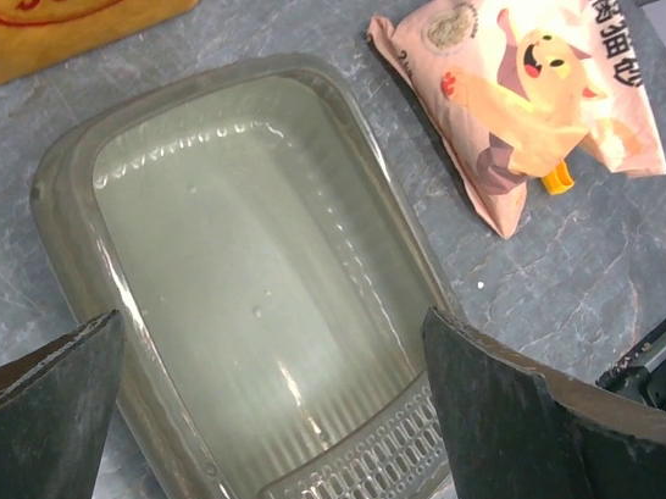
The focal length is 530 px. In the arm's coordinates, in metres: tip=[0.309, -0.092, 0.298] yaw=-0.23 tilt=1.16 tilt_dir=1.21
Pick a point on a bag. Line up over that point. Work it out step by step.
Bag: pixel (510, 55)
Where the gripper would land: (176, 368)
Error right in the picture ≈ 0.268 m
Error up in the picture ≈ 0.268 m
Picture right, in the arm's axes = (cos(yaw), sin(yaw)) = (cos(-0.23), sin(-0.23)) = (0.974, -0.228)
Picture up, in the arm's axes = (-sin(yaw), cos(yaw)) = (0.228, 0.974)
Move = error right × picture right + error up × picture up = 0.268 × (0.974, -0.228) + 0.268 × (0.228, 0.974) = (0.322, 0.200) m
Target = tip + move = (0.309, -0.092) + (0.322, 0.200) = (0.631, 0.108) m
Length of the move = √(0.322² + 0.200²) = 0.379 m
Already lined up (within 0.02 m)? 0.379 ≥ 0.02, so no
